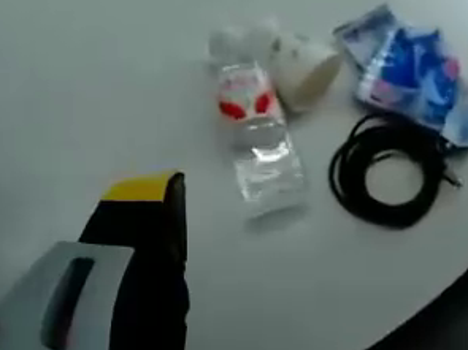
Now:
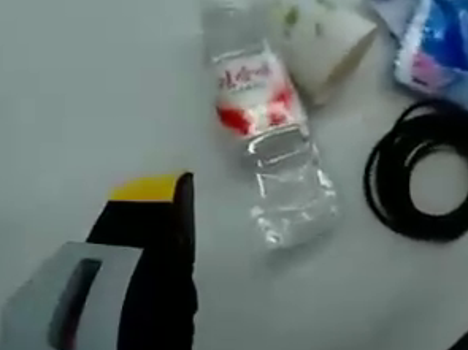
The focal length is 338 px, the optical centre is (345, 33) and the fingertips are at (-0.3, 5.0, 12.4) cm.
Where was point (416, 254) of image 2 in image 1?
[374, 236]
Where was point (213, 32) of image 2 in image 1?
[215, 56]
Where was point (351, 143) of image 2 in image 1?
[320, 144]
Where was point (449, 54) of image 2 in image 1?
[403, 79]
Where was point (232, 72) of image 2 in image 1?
[230, 80]
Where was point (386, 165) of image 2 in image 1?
[347, 164]
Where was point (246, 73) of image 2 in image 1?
[241, 81]
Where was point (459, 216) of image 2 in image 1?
[411, 207]
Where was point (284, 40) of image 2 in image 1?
[270, 62]
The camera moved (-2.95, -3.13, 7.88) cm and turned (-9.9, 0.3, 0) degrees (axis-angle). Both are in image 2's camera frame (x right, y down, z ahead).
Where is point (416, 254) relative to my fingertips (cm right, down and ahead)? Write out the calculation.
Same point in image 1: (374, 236)
Lens distortion: too large to triangulate
Estimated depth ≈ 20.6 cm
Right of the camera ≈ 5.2 cm
Down from the camera ≈ 16.3 cm
Offset = (right, down, depth) − fingertips = (5.2, 16.3, 20.6) − (-0.3, 5.0, 12.4) = (5.5, 11.3, 8.2) cm
Between the fingers? no
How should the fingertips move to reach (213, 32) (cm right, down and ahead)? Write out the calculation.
Same point in image 1: (215, 56)
Lens distortion: small
Without the rotation = (215, 56) rotated by (9.9, -0.3, 0) degrees = (213, -3)
Disparity in y = -3 − 32 = -35 px
Pixels from centre = -3 − 33 = -36 px
Depth = (focal length × move down − pixels from centre × move ahead) ÷ disparity = (338 × (-3.13) − (-36) × 7.88) ÷ (-35) = (-1057.94 − (-283.68)) ÷ (-35) = -774.26 ÷ (-35) = 22.1 cm
Right of the camera ≈ -9.2 cm
Down from the camera ≈ -0.1 cm
Offset = (right, down, depth) − fingertips = (-9.2, -0.1, 22.1) − (-0.3, 5.0, 12.4) = (-8.9, -5.1, 9.7) cm
Between the fingers? no
